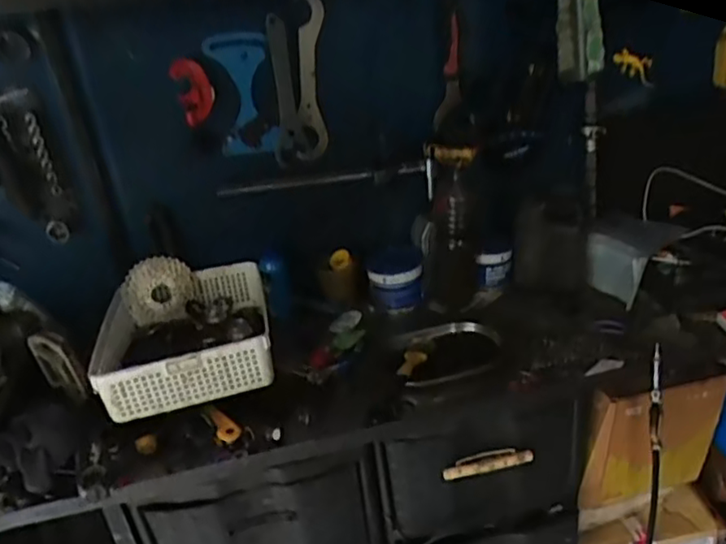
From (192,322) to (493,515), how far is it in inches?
23.78

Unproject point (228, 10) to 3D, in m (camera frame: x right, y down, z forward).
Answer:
(-0.201, -0.395, 0.980)

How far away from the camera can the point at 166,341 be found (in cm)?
110.7

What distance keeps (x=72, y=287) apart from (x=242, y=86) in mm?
451

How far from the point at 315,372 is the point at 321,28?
55.6 cm

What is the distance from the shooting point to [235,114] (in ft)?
3.553

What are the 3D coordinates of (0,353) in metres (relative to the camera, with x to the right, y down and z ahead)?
(-0.539, 0.122, 0.992)

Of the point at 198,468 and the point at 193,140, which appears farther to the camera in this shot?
the point at 193,140

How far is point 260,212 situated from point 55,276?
35.8 centimetres

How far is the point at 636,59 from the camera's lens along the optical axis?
1.216m

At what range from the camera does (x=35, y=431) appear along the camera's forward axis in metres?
0.867

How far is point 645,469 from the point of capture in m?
1.103

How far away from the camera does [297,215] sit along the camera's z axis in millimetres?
1248

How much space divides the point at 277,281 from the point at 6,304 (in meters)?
0.459

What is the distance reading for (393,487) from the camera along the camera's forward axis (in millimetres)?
982

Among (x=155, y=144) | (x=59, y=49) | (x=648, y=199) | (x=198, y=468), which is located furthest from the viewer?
(x=648, y=199)

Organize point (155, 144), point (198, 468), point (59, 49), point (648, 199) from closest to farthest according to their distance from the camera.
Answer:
point (198, 468)
point (59, 49)
point (155, 144)
point (648, 199)

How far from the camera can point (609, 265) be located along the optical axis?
3.725 feet

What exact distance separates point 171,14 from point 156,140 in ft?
0.702

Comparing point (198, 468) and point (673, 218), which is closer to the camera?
point (198, 468)

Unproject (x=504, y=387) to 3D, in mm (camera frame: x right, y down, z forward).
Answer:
(211, 173, 941)

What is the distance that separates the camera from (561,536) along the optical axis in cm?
102.8
